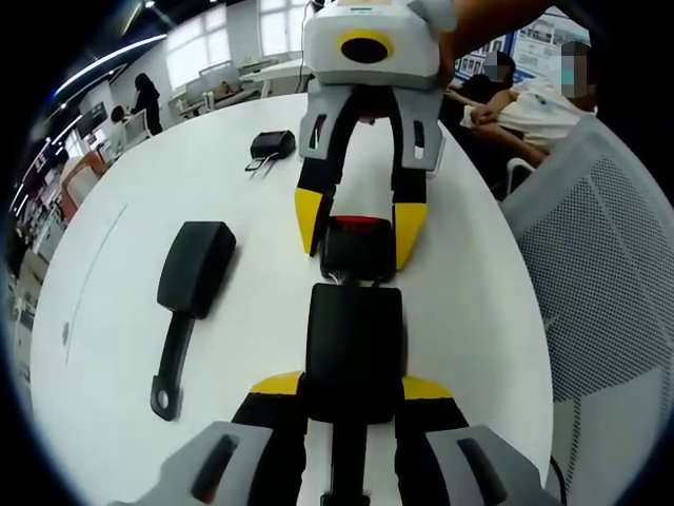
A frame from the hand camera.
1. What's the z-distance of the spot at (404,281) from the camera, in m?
0.156 m.
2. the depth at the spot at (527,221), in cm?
19.6 cm.
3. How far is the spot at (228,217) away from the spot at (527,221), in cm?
32.5 cm.
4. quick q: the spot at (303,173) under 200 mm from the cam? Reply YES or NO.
YES.
